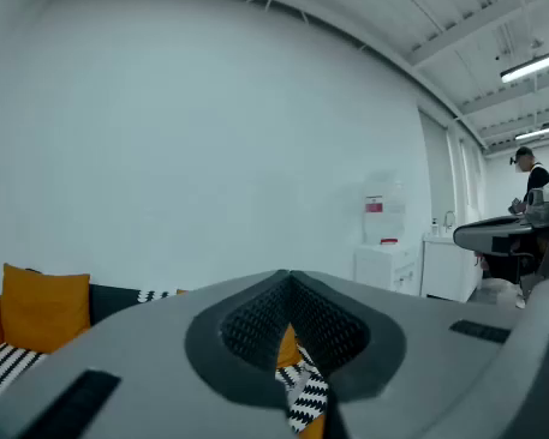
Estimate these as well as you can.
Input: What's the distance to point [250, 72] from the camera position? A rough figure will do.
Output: 86 cm.
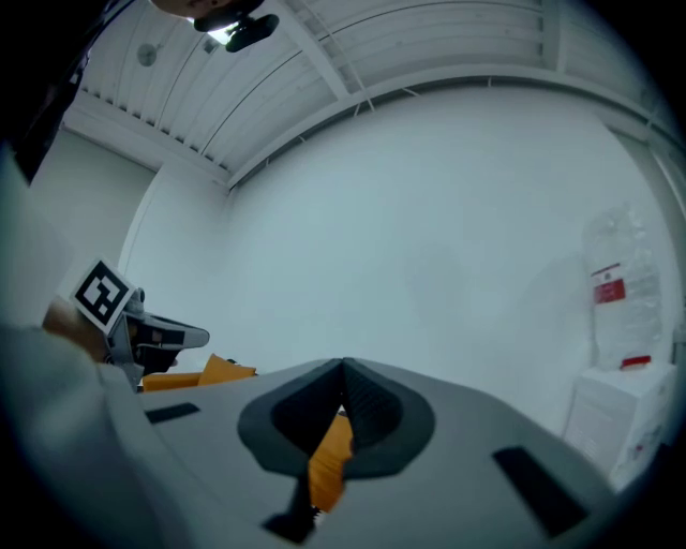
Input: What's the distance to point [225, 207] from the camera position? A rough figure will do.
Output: 174 cm.
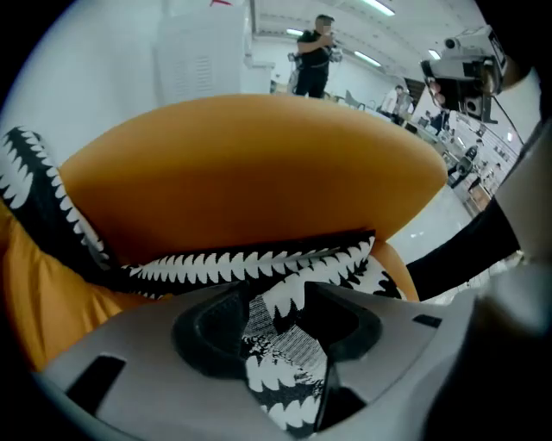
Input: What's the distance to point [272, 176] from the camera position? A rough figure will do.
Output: 11 cm.
